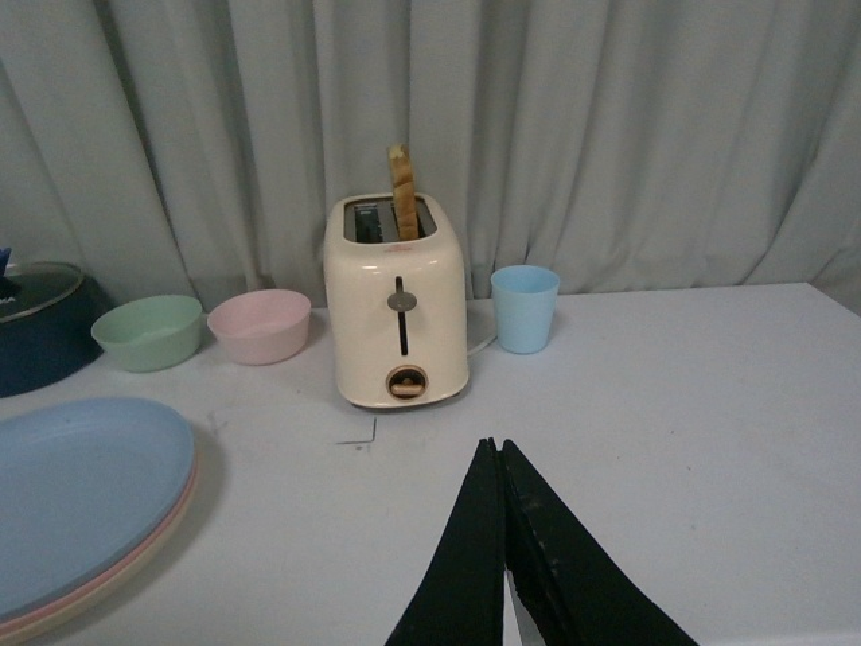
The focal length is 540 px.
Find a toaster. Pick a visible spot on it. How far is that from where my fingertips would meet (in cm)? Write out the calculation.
Where the fingertips would meet: pixel (473, 450), depth ≈ 10.0 cm
Toaster: pixel (396, 292), depth ≈ 45.8 cm
Forward = object depth - fingertip depth = 45.8 - 10.0 = 35.8 cm
Right of the fingertips ≈ -3.8 cm
Down from the fingertips ≈ -5.4 cm
Total distance = sqrt(forward^2 + right^2 + down^2) = sqrt(35.8^2 + (-3.8)^2 + (-5.4)^2) = 36.4 cm
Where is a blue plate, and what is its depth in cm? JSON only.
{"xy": [94, 470], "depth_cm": 46.6}
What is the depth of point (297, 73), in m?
0.564
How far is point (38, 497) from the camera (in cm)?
44.1
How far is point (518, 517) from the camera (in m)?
0.076
